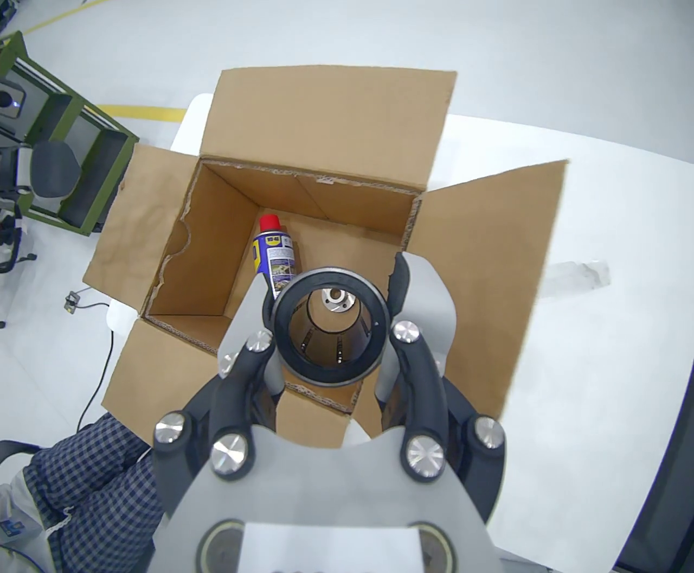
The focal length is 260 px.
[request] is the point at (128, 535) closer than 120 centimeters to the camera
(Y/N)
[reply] Y
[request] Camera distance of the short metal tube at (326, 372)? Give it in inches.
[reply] 4.3 inches
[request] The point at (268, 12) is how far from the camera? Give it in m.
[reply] 1.555 meters
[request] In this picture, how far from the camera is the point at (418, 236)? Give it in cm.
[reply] 24.4 centimeters
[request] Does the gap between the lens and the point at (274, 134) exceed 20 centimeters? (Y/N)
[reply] Y
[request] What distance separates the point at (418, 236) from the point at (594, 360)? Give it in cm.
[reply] 31.5 centimeters
